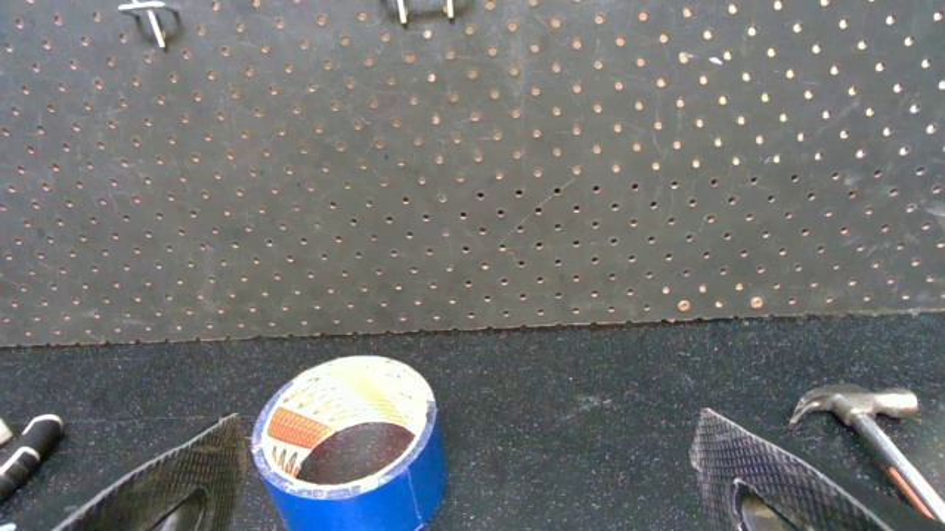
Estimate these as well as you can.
From the viewpoint of someone looking back toward the camera, is the tape roll near (346, 432) left of the hammer near (854, 403)?

no

In image pixels, stepping by dx = x of the hammer near (854, 403) minus x of the tape roll near (346, 432) moves you which way, right or left?

right

